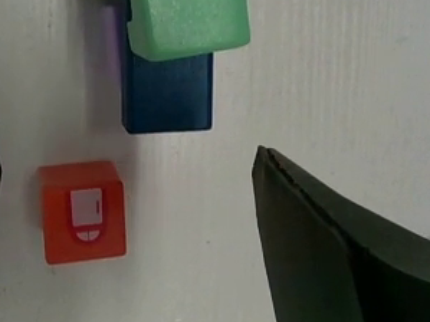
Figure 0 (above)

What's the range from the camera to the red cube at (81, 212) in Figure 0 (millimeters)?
202 mm
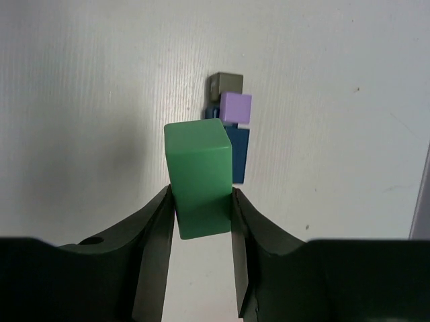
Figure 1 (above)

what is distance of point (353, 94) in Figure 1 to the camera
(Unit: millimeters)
363 mm
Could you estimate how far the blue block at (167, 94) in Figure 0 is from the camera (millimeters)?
184 mm
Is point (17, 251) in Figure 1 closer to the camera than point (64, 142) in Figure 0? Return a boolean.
true
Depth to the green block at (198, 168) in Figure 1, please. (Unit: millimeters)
125 mm
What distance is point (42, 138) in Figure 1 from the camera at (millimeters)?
257 mm
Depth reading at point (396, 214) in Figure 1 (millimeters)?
430 mm
